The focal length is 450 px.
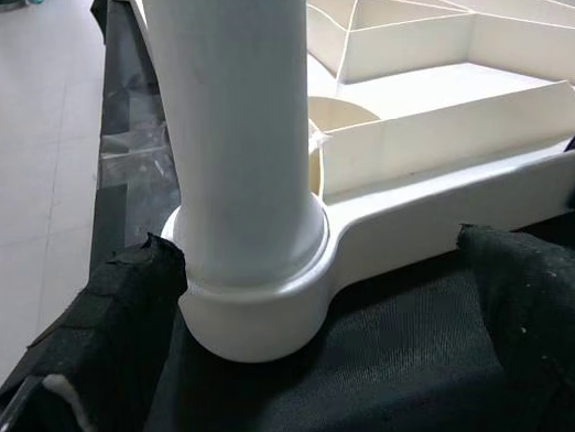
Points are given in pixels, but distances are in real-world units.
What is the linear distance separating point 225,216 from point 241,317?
0.033m

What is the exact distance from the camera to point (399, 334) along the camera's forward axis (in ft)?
0.527

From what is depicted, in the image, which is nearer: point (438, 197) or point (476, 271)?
point (476, 271)

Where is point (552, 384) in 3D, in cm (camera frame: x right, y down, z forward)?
(4.2, 2.7, 7.1)

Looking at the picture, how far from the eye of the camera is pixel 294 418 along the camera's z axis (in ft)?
0.463

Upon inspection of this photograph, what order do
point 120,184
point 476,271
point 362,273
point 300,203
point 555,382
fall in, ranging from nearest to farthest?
1. point 555,382
2. point 476,271
3. point 300,203
4. point 362,273
5. point 120,184

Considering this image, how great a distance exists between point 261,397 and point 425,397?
53mm

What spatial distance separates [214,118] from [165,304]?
4.4 cm

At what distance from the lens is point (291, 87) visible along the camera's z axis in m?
0.109

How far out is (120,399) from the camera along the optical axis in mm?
72

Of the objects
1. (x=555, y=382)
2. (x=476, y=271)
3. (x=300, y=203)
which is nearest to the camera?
(x=555, y=382)

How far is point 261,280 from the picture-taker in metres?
0.134

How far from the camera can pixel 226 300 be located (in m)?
0.131

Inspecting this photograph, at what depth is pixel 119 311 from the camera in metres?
0.073

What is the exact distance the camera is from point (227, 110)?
4.14 inches

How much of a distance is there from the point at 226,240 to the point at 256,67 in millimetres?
50

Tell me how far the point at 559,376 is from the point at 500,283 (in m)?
0.021

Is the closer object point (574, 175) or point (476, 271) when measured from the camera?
point (476, 271)

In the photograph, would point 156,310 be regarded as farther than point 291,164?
No

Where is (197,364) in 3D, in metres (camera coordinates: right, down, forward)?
(-0.030, 0.050, 0.153)

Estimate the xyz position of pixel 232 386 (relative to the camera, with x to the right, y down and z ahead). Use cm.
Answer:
(-1.8, 5.5, 14.8)

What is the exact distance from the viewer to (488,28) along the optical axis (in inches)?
12.14

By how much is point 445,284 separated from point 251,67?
0.386ft
